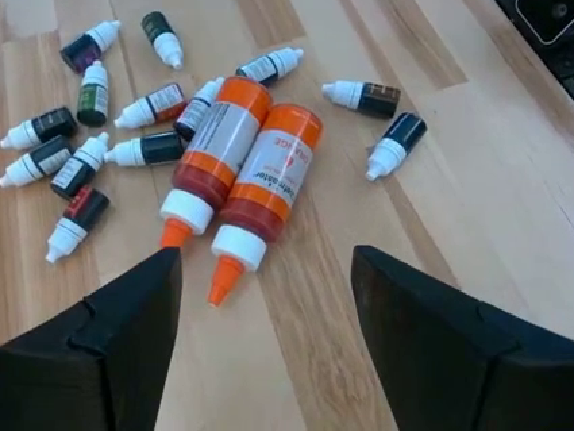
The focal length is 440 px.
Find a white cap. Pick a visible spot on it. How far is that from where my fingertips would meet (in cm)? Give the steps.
Where the fingertips would meet: pixel (270, 269), depth ≈ 11.0 cm
White cap: pixel (183, 207), depth ≈ 23.6 cm
Forward = object depth - fingertip depth = 23.6 - 11.0 = 12.6 cm
Right of the fingertips ≈ -3.5 cm
Down from the fingertips ≈ -1.1 cm
Distance = √(forward² + right² + down²) = √(12.6² + (-3.5)² + (-1.1)²) = 13.1 cm
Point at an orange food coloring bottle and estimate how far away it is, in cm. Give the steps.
Position in the image: (264, 192)
Opposite edges: (213, 305), (302, 108)
Apparent size = √((302 - 213)² + (305 - 108)²) = 216 px
Physical size ≈ 12.0 cm
Distance from the camera = focal length · physical size / apparent size = 440 · 12.0 / 216 = 24.4 cm
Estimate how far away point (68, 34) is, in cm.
33.6
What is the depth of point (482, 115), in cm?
28.3
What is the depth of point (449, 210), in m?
0.26
